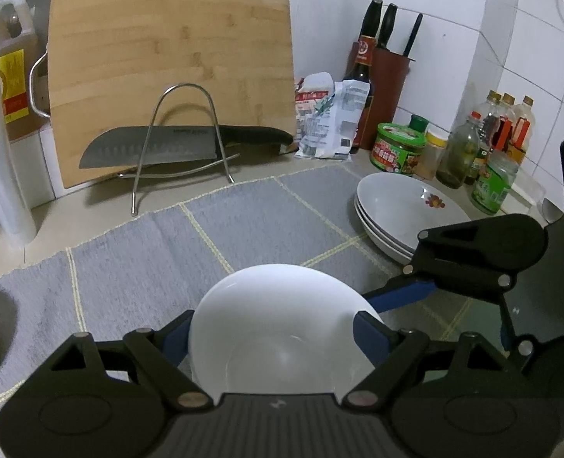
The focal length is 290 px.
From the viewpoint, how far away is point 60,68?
209 mm

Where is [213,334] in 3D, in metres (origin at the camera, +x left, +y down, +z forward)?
(0.037, 0.056, 0.143)

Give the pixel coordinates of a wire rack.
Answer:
(184, 141)

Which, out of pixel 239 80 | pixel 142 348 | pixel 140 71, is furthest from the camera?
pixel 239 80

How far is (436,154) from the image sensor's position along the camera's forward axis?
520 mm

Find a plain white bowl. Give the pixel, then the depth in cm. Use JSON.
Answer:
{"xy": [281, 334], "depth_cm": 17.6}

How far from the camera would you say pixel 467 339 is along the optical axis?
8.3cm

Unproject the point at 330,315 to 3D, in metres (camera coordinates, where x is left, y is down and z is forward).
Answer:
(-0.030, 0.054, 0.172)

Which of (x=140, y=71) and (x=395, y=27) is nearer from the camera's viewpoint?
(x=140, y=71)

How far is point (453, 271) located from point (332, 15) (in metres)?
0.57

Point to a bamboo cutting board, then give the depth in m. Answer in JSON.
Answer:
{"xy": [172, 74], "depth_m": 0.303}

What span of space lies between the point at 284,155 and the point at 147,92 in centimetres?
27.8

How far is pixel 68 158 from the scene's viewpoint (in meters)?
0.25

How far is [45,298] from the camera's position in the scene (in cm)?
20.5

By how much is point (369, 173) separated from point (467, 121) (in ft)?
0.84

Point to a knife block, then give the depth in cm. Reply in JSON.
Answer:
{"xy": [385, 87], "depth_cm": 52.0}

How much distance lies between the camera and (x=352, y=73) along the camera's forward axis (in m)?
0.48

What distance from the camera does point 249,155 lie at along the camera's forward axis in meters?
0.49

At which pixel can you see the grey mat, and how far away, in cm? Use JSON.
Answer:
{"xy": [172, 250], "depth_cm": 28.9}

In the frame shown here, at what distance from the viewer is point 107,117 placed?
26.9 centimetres

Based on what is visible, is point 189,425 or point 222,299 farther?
point 222,299

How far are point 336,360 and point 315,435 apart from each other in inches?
5.06
